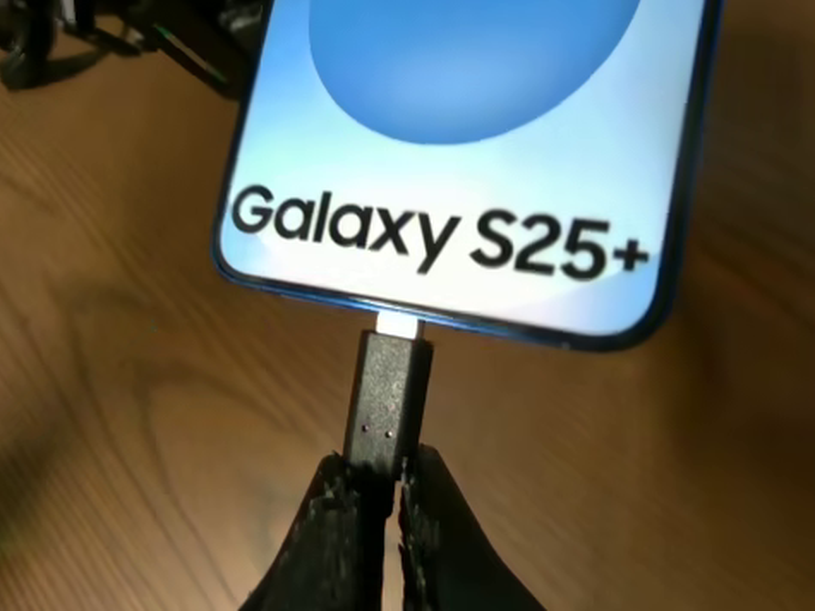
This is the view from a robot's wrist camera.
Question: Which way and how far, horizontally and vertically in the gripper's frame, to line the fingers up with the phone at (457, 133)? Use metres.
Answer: Shift 0.013 metres to the right and 0.060 metres up.

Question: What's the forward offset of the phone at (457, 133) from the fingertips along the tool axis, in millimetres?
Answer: That'd be 7 millimetres.

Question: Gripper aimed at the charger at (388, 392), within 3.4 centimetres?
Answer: Yes.

